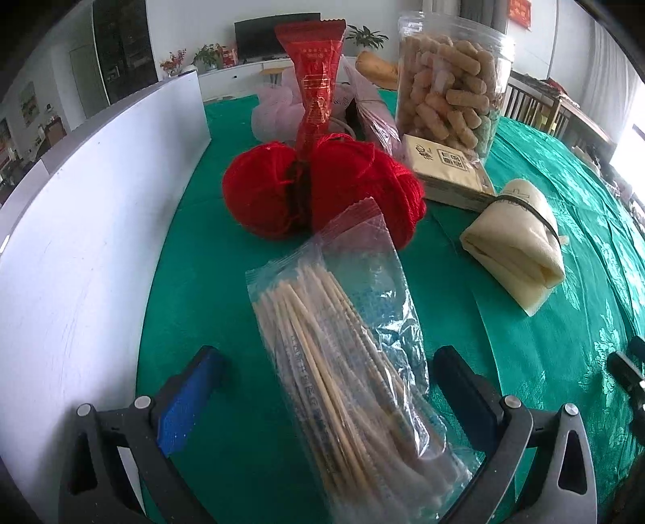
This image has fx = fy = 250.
- Need the closer of the point at (203, 116) and the point at (173, 433) to the camera.
- The point at (173, 433)
- Guess how far the point at (427, 359) is from the lens. I need it in mm.
- About 106 mm
- What's the depth to the point at (331, 167) in mm?
- About 103 mm
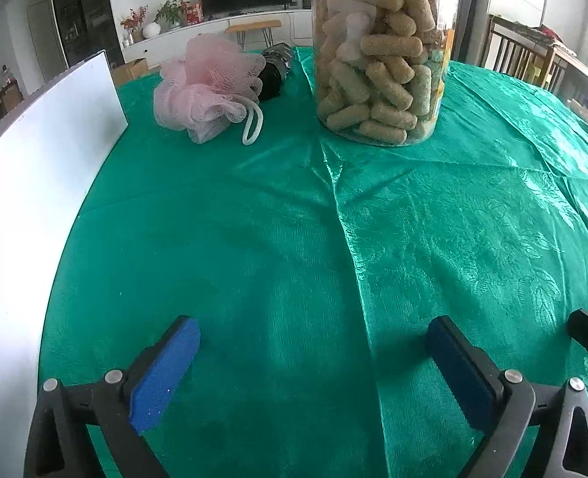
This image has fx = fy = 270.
- Need the closer of the point at (319, 252) and the point at (183, 408) to the camera.
- The point at (183, 408)
- Guess how far the point at (223, 289) is from the lens. I need it in mm.
- About 122 mm
- What's the depth to the point at (349, 35) in mm?
- About 132 mm
